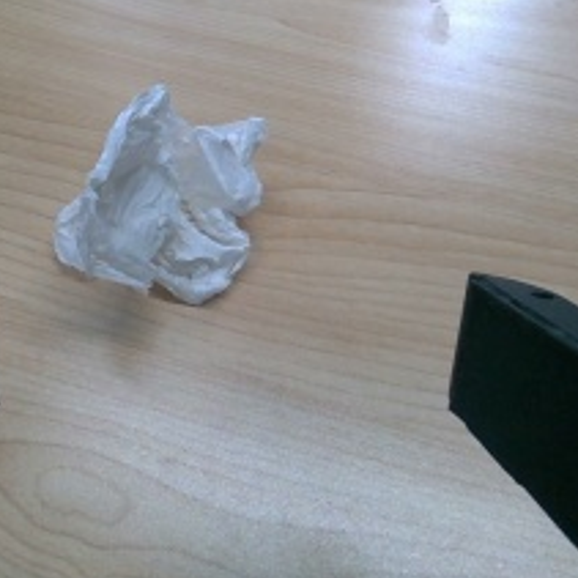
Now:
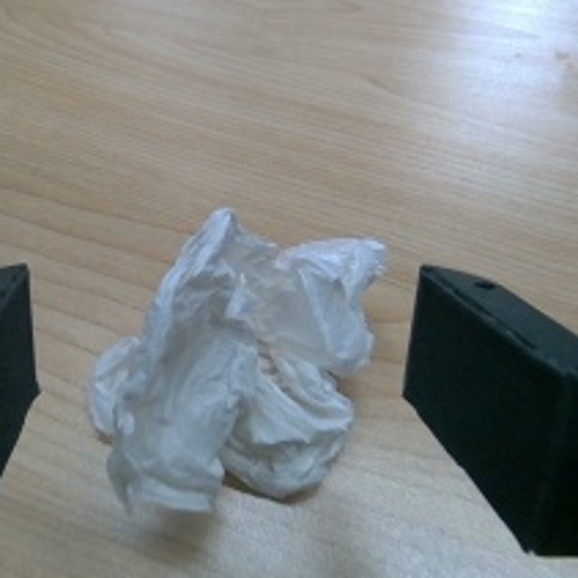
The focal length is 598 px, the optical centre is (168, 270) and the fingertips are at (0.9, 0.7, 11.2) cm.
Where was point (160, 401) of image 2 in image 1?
[111, 208]
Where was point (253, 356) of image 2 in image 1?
[176, 199]
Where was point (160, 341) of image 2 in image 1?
[110, 161]
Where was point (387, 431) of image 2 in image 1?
[276, 259]
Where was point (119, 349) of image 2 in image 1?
[76, 203]
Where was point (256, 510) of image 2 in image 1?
[180, 313]
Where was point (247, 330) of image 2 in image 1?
[171, 178]
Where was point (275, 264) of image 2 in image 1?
[185, 139]
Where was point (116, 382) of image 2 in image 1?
[75, 228]
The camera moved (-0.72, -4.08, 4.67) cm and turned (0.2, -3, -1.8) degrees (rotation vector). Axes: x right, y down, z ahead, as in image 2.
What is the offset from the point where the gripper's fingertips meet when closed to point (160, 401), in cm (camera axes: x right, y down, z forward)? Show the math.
In image 1: (111, 208)
Lens distortion: small
With the camera's turn undone = (111, 208) rotated by (-0.2, 3, 1.8) degrees = (144, 209)
Disparity in y = 209 - 401 = -192 px
Pixels from centre = 209 - 270 = -61 px
Depth = (focal length * move down - pixels from centre * move ahead) / disparity = (598 * (-4.08) - (-61) * 4.67) / (-192) = (-2439.84 - (-284.87)) / (-192) = -2154.97 / (-192) = 11.2 cm
Right of the camera = (x - centre x) * depth / focal length = (160 - 168) * 11.2 / 598 = -0.1 cm
Down from the camera = (y - centre y) * depth / focal length = (401 - 270) * 11.2 / 598 = 2.5 cm
From the fingertips = (right, down, depth) - fingertips = (-0.1, 2.5, 11.2) - (0.9, 0.7, 11.2) = (-1.0, 1.8, 0.0) cm
Is that point where the fingertips would close? maybe
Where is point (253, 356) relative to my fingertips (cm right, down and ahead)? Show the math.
In image 1: (176, 199)
Lens distortion: small
With the camera's turn undone = (176, 199) rotated by (-0.2, 3, 1.8) degrees = (210, 202)
Disparity in y = 202 - 356 = -154 px
Pixels from centre = 202 - 270 = -68 px
Depth = (focal length * move down - pixels from centre * move ahead) / disparity = (598 * (-4.08) - (-68) * 4.67) / (-154) = (-2439.84 - (-317.56)) / (-154) = -2122.28 / (-154) = 13.8 cm
Right of the camera = (x - centre x) * depth / focal length = (253 - 168) * 13.8 / 598 = 2.0 cm
Down from the camera = (y - centre y) * depth / focal length = (356 - 270) * 13.8 / 598 = 2.0 cm
From the fingertips = (right, down, depth) - fingertips = (2.0, 2.0, 13.8) - (0.9, 0.7, 11.2) = (1.1, 1.3, 2.6) cm
Is that point where the fingertips would close? no
